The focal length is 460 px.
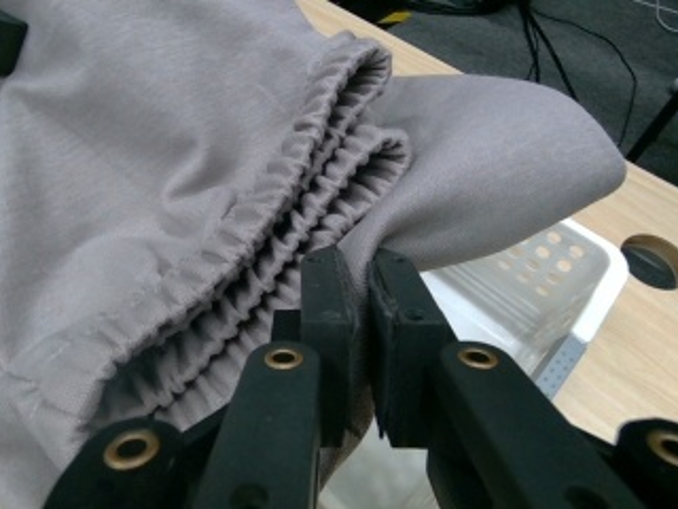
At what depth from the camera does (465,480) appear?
6.7cm

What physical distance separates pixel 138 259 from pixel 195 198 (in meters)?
0.030

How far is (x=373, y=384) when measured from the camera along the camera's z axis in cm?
8.8

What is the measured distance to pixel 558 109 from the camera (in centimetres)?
11.7

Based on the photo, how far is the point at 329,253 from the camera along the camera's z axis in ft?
0.338

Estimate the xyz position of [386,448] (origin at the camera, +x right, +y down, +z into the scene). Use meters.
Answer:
(0.029, 0.120, 0.286)

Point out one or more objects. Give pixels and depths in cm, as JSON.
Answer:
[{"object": "gathered waistband", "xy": [287, 213], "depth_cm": 12.7}]

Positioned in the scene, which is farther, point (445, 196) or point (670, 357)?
point (670, 357)

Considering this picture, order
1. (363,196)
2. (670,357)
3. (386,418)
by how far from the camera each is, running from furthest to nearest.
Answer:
(670,357)
(363,196)
(386,418)

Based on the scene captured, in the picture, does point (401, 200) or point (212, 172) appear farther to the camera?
point (212, 172)

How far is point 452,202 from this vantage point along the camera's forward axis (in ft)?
0.358

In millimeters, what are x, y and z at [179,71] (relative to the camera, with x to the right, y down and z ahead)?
(-60, -69, 169)

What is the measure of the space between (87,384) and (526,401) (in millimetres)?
84

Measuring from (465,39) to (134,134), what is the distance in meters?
1.707

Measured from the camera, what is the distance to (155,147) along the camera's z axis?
16.9cm

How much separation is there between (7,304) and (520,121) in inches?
6.45

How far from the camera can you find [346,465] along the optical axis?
27.9 centimetres

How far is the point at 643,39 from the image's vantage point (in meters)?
1.591
